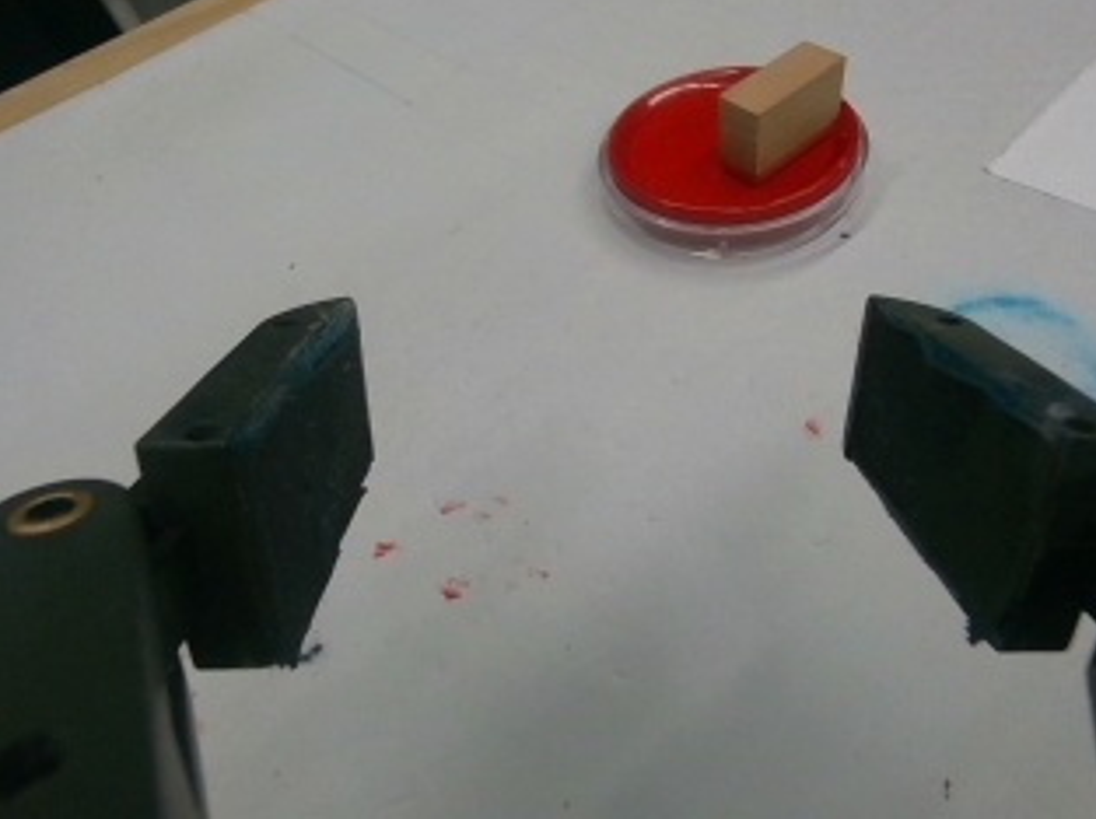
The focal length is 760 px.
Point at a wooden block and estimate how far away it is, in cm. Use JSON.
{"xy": [779, 106], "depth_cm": 20.2}
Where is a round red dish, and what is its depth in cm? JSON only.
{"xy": [670, 176], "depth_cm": 22.6}
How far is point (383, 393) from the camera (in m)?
0.211
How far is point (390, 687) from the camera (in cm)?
16.0
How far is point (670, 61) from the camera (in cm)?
29.0
